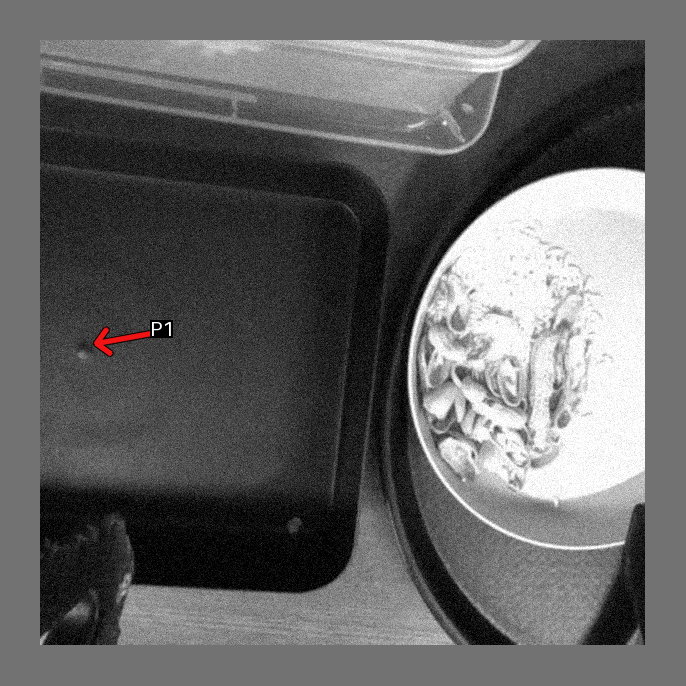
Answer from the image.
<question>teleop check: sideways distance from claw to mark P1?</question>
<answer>Probably 13.5 cm to the left.</answer>
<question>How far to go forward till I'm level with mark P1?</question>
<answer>15.9 cm from the fingertips.</answer>
